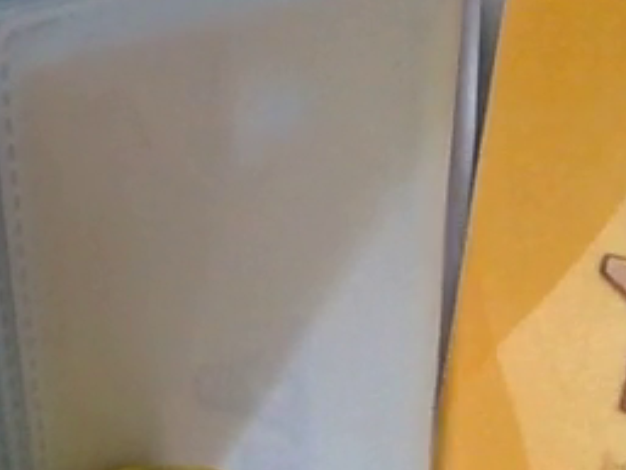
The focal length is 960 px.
Prompt: Along the viewing direction, how far away is the spot at (20, 439)?
Response: 7.9 cm from the camera.

Prompt: ok so the spot at (510, 208) and the spot at (62, 468), which one is further away from the camera in this shot
Response: Probably the spot at (510, 208).

Prompt: What distance separates the spot at (1, 420) from the camera?
Response: The spot at (1, 420) sits about 7.8 cm away.

Prompt: Let me know the depth of the spot at (108, 171).
Response: Its depth is about 7.6 cm.

